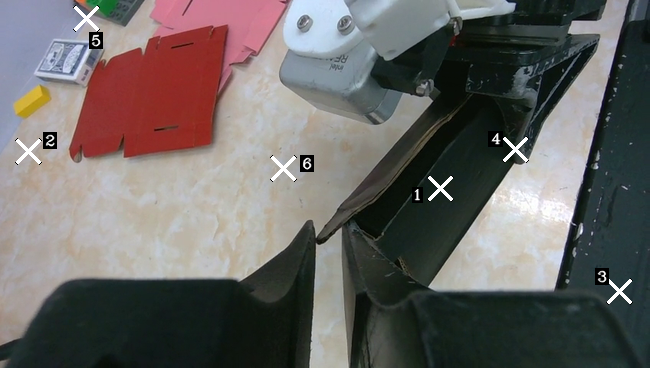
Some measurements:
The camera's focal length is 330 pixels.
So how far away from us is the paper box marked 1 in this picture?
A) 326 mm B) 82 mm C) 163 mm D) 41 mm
C)
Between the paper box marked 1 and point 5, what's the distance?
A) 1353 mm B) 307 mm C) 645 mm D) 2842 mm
C)
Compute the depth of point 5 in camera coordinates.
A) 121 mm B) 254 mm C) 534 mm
C)
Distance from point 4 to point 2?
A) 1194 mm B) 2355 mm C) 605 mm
C)
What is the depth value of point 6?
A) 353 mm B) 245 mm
A)
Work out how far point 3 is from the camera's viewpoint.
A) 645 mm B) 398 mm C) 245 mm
C)
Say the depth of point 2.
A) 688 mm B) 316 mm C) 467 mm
C)
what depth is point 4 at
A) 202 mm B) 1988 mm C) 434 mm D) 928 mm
A)
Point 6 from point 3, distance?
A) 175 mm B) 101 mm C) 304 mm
C)
